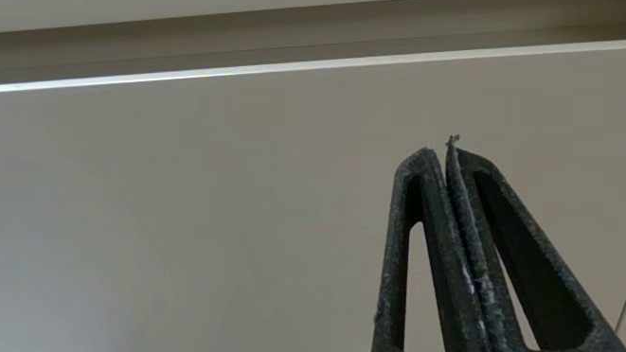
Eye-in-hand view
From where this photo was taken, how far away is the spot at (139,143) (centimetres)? 25.2 cm
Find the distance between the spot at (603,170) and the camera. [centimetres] 25.1 cm
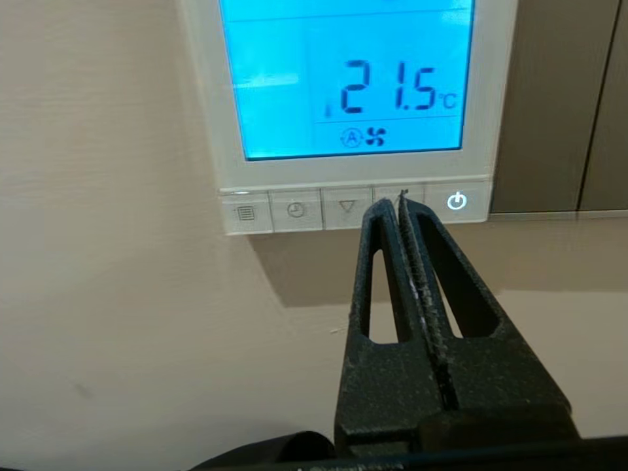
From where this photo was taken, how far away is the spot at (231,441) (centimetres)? 21.3 cm
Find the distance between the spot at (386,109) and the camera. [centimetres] 11.4 cm
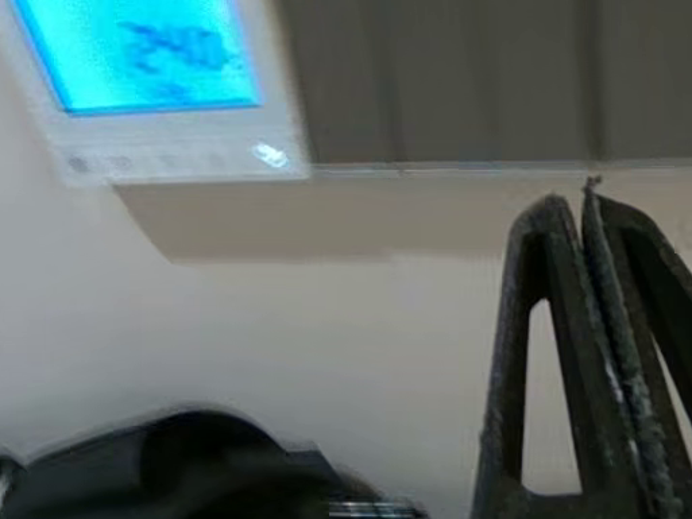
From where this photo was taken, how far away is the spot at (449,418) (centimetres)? 32.9 cm
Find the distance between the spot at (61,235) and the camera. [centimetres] 33.2 cm
